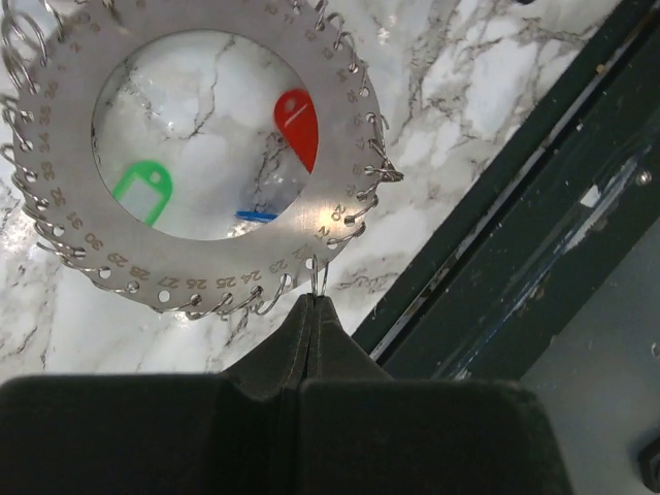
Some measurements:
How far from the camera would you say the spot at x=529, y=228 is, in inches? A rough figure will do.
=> around 11in
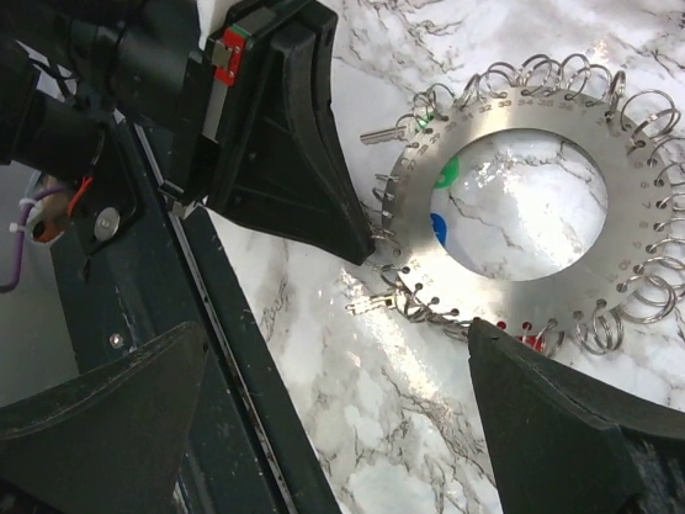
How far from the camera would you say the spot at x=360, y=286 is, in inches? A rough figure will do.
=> around 11in
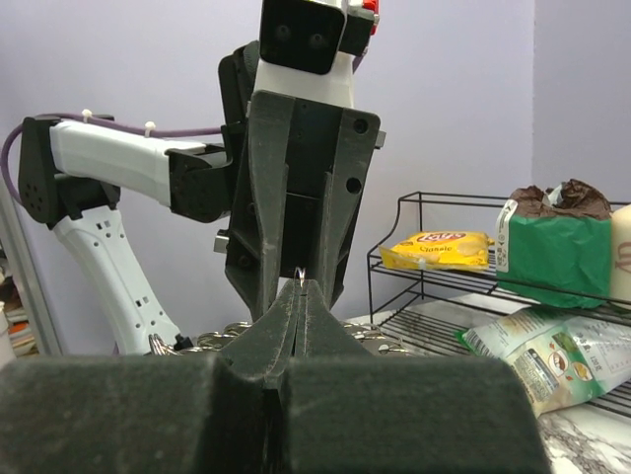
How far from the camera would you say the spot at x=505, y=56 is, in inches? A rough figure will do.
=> around 31in
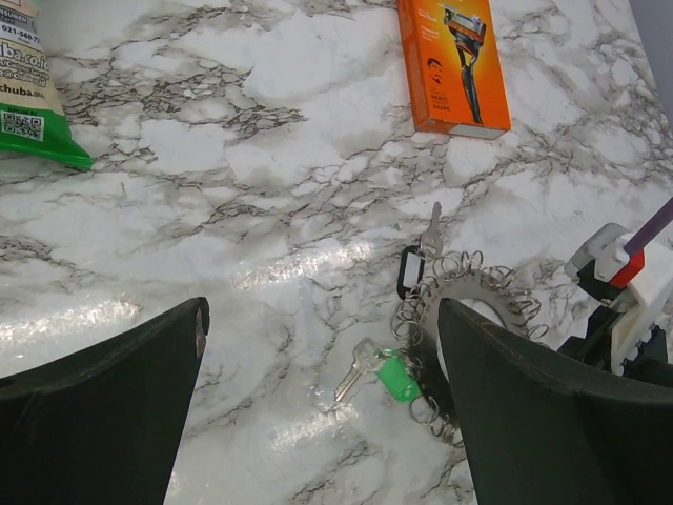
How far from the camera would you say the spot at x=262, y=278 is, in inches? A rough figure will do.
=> around 12in
